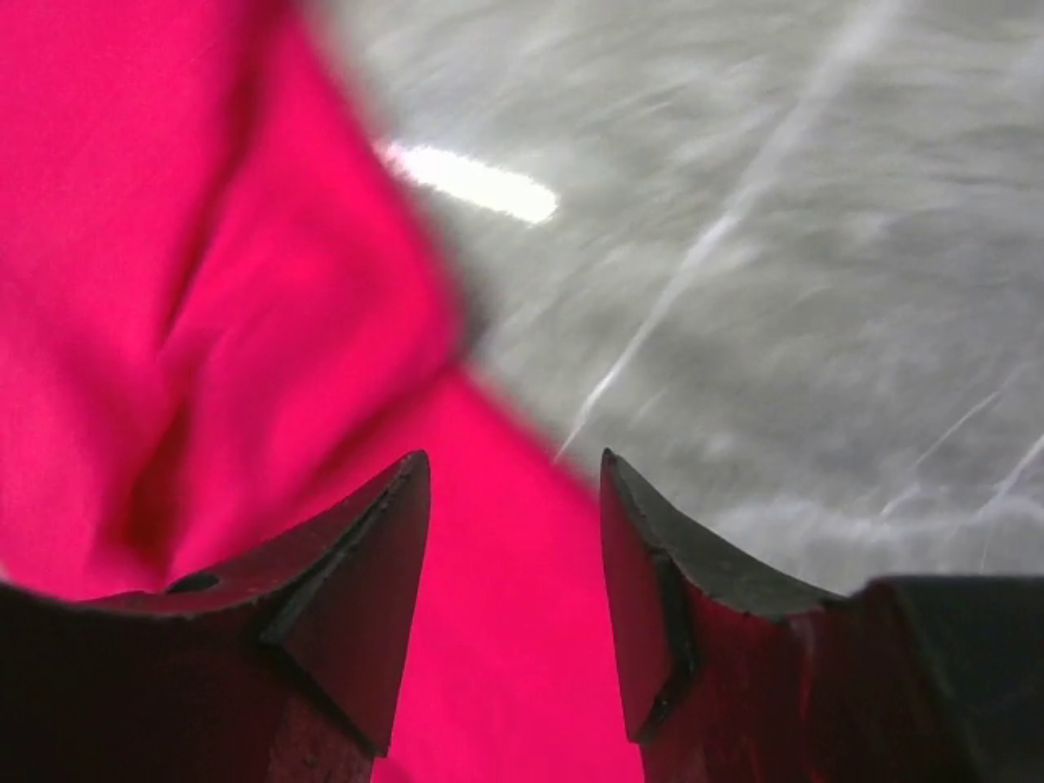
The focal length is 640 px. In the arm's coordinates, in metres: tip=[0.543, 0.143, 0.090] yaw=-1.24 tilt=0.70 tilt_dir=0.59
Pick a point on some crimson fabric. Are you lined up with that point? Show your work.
Crimson fabric: at (230, 322)
Going straight down, the gripper lands at: (565, 402)
Error right in the picture ~ -0.118 m
Error up in the picture ~ 0.026 m
Picture right, in the arm's axes = (cos(yaw), sin(yaw)) = (cos(-1.24), sin(-1.24)) = (0.325, -0.946)
Picture up, in the arm's axes = (-sin(yaw), cos(yaw)) = (0.946, 0.325)
Move = error right * picture right + error up * picture up = -0.118 * (0.325, -0.946) + 0.026 * (0.946, 0.325) = (-0.014, 0.120) m
Goal = tip + move = (0.543, 0.143) + (-0.014, 0.120) = (0.529, 0.263) m
Length of the move = sqrt((-0.014)**2 + 0.120**2) = 0.121 m
Lined up (within 0.02 m)? 0.121 >= 0.02, so no
